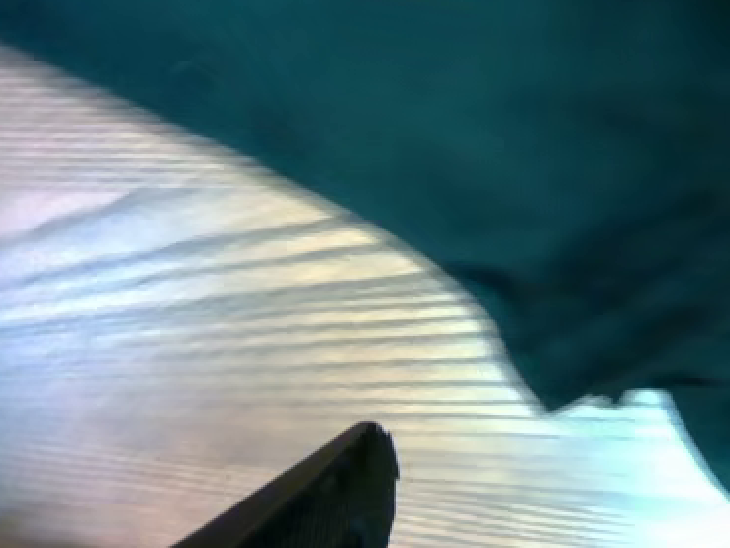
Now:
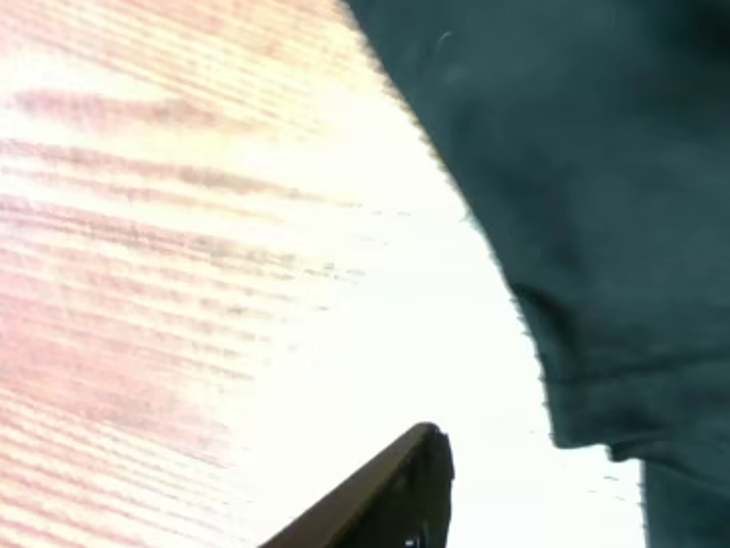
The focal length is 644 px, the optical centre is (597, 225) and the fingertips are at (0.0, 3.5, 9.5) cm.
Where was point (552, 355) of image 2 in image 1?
[506, 323]
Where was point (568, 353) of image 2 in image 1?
[519, 317]
